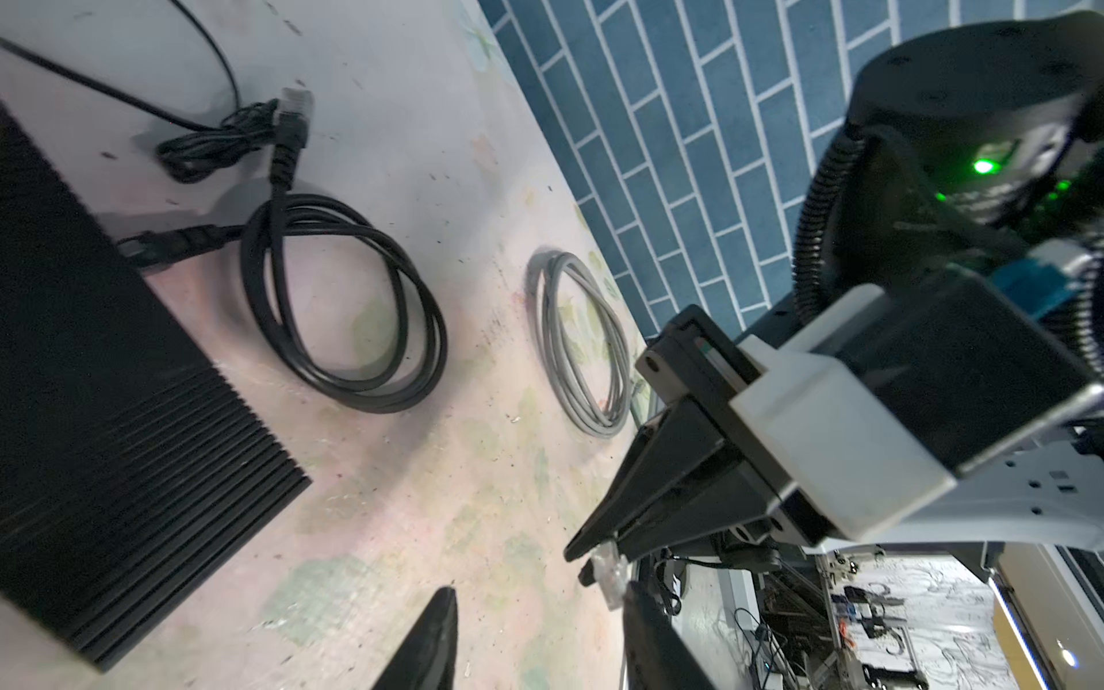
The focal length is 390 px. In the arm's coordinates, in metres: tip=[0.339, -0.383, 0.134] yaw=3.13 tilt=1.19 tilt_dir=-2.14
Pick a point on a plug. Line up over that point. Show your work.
Plug: at (610, 568)
Spot straight below the gripper: (297, 592)
Gap right in the picture ≈ 0.060 m
Gap up in the picture ≈ 0.007 m
Picture right, in the arm's axes = (cos(yaw), sin(yaw)) = (cos(3.13), sin(3.13)) = (-1.000, 0.012)
Picture up, in the arm's axes = (-sin(yaw), cos(yaw)) = (-0.012, -1.000)
Move = gap right × picture right + gap up × picture up = 0.060 × (-1.000, 0.012) + 0.007 × (-0.012, -1.000) = (-0.060, -0.006) m
Goal = tip + move = (0.339, -0.383) + (-0.060, -0.006) = (0.279, -0.389) m
Distance to move = √((-0.060)² + (-0.006)²) = 0.060 m
Lined up to begin with (within 0.02 m)? 0.060 ≥ 0.02, so no
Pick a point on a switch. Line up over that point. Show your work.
Switch: at (119, 418)
Spot straight below the gripper: (297, 592)
Gap right in the picture ≈ -0.072 m
Gap up in the picture ≈ 0.045 m
Picture right, in the arm's axes = (cos(yaw), sin(yaw)) = (cos(3.13), sin(3.13)) = (-1.000, 0.012)
Picture up, in the arm's axes = (-sin(yaw), cos(yaw)) = (-0.012, -1.000)
Move = gap right × picture right + gap up × picture up = -0.072 × (-1.000, 0.012) + 0.045 × (-0.012, -1.000) = (0.071, -0.046) m
Goal = tip + move = (0.339, -0.383) + (0.071, -0.046) = (0.410, -0.429) m
Distance to move = √(0.071² + (-0.046)²) = 0.085 m
Lined up to begin with (within 0.02 m)? 0.085 ≥ 0.02, so no
